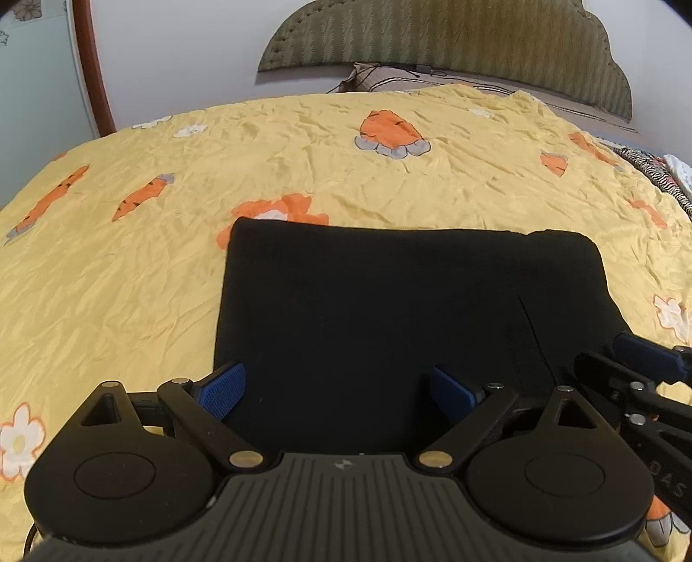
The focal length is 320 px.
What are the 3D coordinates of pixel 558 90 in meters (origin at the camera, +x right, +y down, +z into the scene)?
(1.103, -1.031, 1.135)

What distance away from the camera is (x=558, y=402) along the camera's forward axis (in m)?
0.08

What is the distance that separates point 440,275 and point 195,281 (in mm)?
179

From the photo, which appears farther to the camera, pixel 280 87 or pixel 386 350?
pixel 280 87

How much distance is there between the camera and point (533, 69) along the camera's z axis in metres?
1.06

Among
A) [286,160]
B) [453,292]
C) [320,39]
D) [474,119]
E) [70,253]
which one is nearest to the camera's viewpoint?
[453,292]

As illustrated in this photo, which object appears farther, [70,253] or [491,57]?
[491,57]

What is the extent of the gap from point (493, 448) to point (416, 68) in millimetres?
1429

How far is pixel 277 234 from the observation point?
23.8cm

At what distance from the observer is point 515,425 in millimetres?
86

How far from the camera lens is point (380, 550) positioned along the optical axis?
0.04 m

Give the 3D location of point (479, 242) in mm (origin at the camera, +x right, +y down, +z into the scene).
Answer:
(102, -37, 225)

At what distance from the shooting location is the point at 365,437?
14.3 centimetres

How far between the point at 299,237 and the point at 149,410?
0.556 feet

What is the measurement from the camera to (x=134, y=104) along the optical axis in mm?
1027

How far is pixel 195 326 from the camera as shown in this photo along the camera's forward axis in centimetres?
20.3

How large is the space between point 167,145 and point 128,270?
0.32 meters
